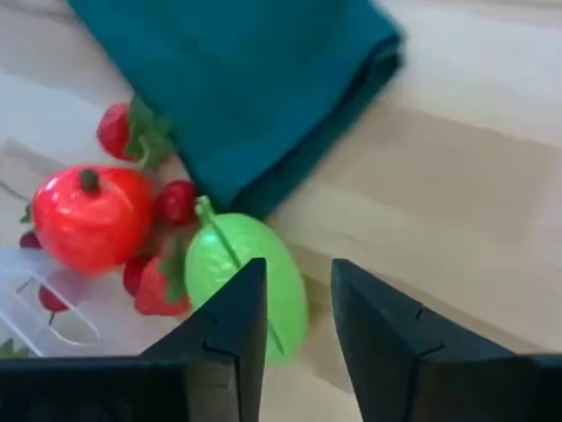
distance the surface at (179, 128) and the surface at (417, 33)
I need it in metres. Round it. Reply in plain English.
The actual distance between the surface at (179, 128) and the surface at (417, 33) is close to 0.12 m.
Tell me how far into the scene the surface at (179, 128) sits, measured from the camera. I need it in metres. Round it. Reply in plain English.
The surface at (179, 128) sits 0.20 m from the camera.
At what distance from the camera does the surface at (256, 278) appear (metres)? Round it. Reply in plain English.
The camera sees the surface at (256, 278) at a depth of 0.09 m.
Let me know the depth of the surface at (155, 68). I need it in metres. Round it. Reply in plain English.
From the viewpoint of this photo, the surface at (155, 68) is 0.21 m away.
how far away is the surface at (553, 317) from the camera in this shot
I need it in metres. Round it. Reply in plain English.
The surface at (553, 317) has a depth from the camera of 0.15 m.
